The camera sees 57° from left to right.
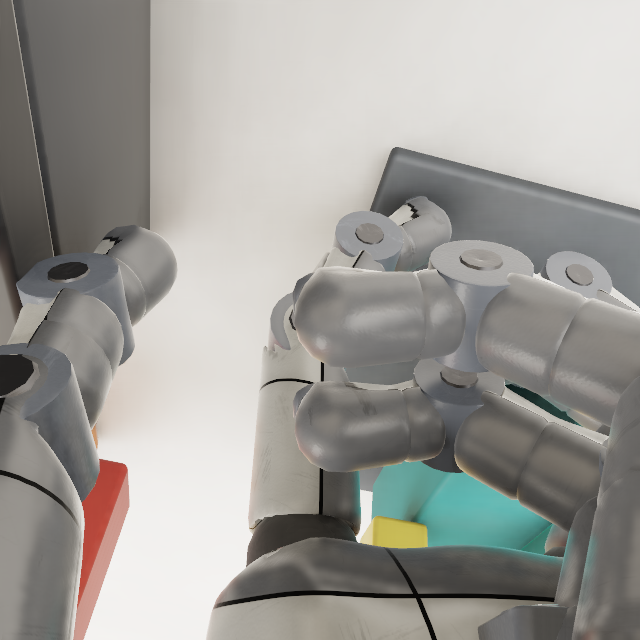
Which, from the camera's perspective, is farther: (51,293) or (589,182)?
(589,182)

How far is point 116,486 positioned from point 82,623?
3.7cm

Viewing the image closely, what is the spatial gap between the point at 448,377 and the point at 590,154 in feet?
0.322

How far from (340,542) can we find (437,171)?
0.360 feet

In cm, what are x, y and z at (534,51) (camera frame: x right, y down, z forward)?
(5.3, -6.7, 14.5)

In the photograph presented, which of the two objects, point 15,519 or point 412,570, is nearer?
point 15,519

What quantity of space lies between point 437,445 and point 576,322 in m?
0.034

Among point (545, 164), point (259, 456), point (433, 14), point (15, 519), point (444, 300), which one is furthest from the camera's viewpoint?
point (545, 164)

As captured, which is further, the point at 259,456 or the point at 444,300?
the point at 259,456

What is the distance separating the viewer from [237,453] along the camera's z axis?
31.0 centimetres

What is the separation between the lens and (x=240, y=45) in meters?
0.152

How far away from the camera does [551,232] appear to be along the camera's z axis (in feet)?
0.586

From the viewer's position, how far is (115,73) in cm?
13.3

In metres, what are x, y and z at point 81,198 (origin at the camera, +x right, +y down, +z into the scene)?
(-0.053, -0.027, 0.130)

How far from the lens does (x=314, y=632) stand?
0.274 ft

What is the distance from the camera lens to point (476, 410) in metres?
0.098

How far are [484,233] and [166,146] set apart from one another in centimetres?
10.1

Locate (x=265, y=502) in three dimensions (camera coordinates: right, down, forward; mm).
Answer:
(-10, 34, 110)

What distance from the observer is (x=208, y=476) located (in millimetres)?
333

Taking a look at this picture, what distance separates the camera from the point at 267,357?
0.132 m

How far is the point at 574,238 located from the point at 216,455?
214 mm

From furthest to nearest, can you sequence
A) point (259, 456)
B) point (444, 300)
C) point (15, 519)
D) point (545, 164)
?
point (545, 164)
point (259, 456)
point (444, 300)
point (15, 519)

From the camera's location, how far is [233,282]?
0.709 ft
